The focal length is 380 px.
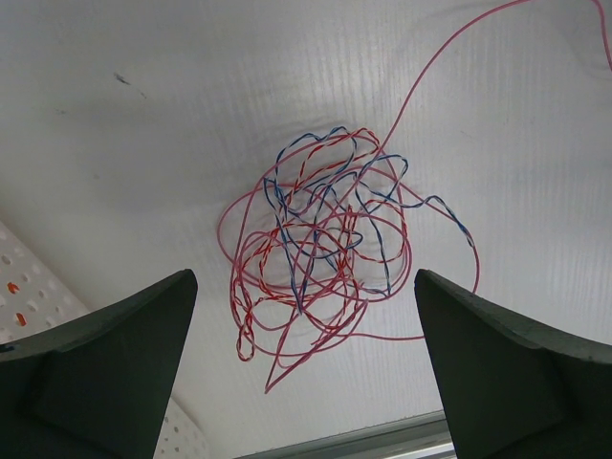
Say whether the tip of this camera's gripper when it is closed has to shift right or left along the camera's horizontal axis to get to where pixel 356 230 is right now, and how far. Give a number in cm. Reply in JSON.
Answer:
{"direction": "right", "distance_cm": 3.6}

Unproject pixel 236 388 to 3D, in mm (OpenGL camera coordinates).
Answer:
(-42, -103, -260)

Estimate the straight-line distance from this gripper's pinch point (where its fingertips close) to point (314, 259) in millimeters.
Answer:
75

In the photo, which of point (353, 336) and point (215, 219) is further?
point (353, 336)

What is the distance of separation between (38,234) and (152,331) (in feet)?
0.45

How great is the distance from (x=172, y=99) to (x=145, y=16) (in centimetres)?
3.7

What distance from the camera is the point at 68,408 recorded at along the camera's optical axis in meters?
0.07

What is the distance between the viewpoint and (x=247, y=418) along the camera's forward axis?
0.27 m

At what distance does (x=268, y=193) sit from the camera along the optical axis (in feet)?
0.67

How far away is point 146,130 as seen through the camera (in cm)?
18.6

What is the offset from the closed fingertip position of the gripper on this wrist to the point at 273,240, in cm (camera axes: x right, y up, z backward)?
(-1.2, 1.7, -6.6)

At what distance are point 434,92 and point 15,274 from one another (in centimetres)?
22.4

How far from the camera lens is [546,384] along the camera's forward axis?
0.07 metres

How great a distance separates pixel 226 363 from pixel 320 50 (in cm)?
19.8

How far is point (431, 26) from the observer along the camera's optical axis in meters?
0.18

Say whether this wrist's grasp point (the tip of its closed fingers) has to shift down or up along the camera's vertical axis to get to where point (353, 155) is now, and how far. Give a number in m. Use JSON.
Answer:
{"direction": "up", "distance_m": 0.063}

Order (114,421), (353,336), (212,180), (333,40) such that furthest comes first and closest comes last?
(353,336)
(212,180)
(333,40)
(114,421)

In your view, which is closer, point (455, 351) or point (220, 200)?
point (455, 351)

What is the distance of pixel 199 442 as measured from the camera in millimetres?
250

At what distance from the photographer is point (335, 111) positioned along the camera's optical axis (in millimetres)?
189

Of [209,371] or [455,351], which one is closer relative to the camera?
[455,351]

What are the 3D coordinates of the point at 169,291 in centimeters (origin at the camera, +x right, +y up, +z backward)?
(-4.2, -1.7, -12.3)

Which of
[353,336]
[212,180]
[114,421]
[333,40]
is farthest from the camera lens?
[353,336]

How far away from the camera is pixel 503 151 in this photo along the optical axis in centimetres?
20.5

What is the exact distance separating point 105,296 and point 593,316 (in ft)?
1.08

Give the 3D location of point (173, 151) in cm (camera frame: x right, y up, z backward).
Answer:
(-6.3, 4.6, -19.1)

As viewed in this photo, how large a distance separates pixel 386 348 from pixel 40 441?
0.22 m
